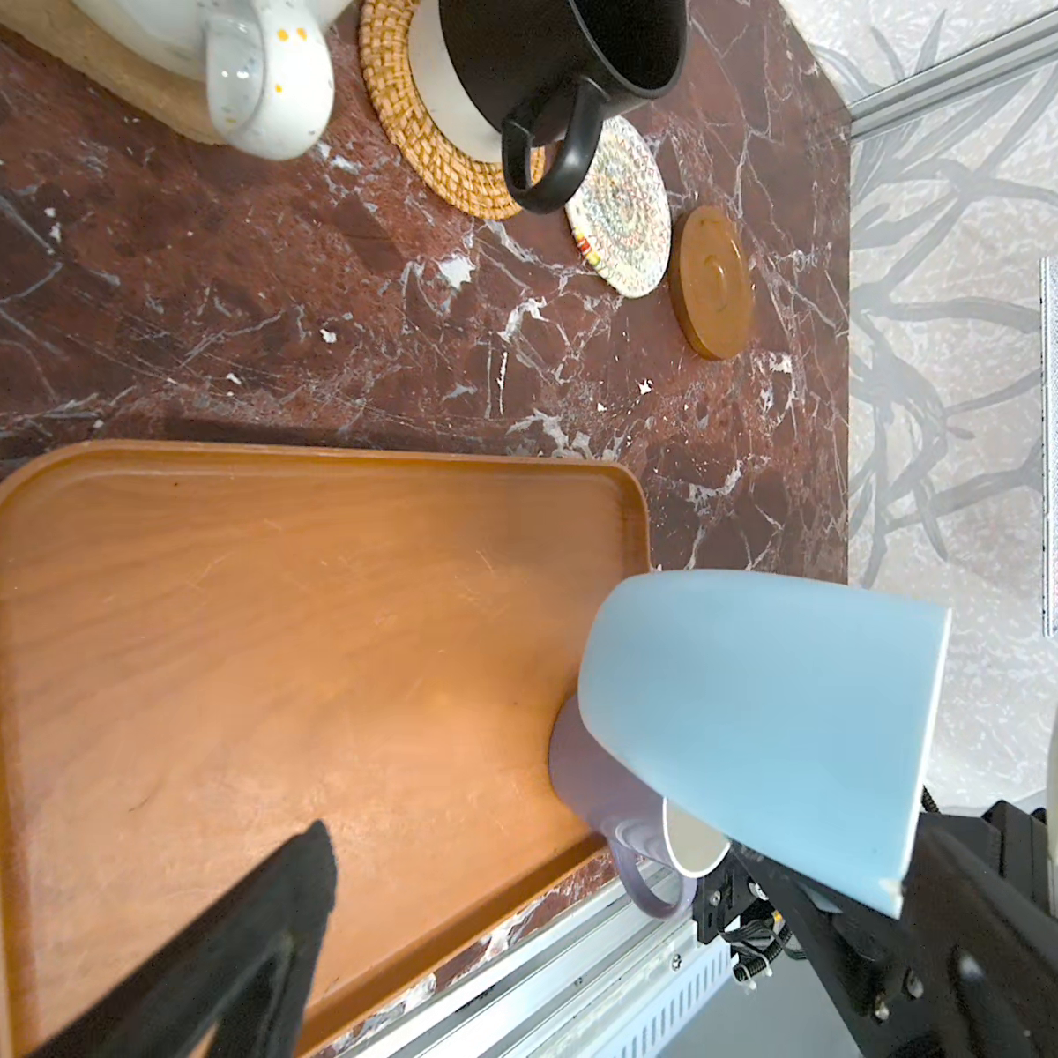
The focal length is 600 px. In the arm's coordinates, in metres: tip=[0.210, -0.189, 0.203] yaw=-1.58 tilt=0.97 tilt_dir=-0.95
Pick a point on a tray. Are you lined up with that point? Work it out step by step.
Tray: at (277, 637)
Spot straight below the gripper: (208, 693)
Offset right in the image ≈ 0.023 m
Offset up in the image ≈ 0.017 m
Image right, in the arm's axes = (cos(yaw), sin(yaw)) = (cos(-1.58), sin(-1.58)) = (-0.009, -1.000)
Image up, in the arm's axes = (-sin(yaw), cos(yaw)) = (1.000, -0.009)
Move = offset right × image right + offset up × image up = 0.023 × (-0.009, -1.000) + 0.017 × (1.000, -0.009) = (0.017, -0.023) m
Target = tip + move = (0.210, -0.189) + (0.017, -0.023) = (0.227, -0.212) m
Length of the move = √(0.017² + (-0.023)²) = 0.029 m
Lined up (within 0.02 m)? 0.029 ≥ 0.02, so no
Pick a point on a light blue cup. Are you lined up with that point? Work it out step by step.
Light blue cup: at (758, 685)
Spot straight below the gripper: (208, 693)
Offset right in the image ≈ 0.078 m
Offset up in the image ≈ 0.013 m
Image right, in the arm's axes = (cos(yaw), sin(yaw)) = (cos(-1.58), sin(-1.58)) = (-0.009, -1.000)
Image up, in the arm's axes = (-sin(yaw), cos(yaw)) = (1.000, -0.009)
Move = offset right × image right + offset up × image up = 0.078 × (-0.009, -1.000) + 0.013 × (1.000, -0.009) = (0.012, -0.078) m
Target = tip + move = (0.210, -0.189) + (0.012, -0.078) = (0.222, -0.267) m
Length of the move = √(0.012² + (-0.078)²) = 0.079 m
Lined up (within 0.02 m)? 0.079 ≥ 0.02, so no
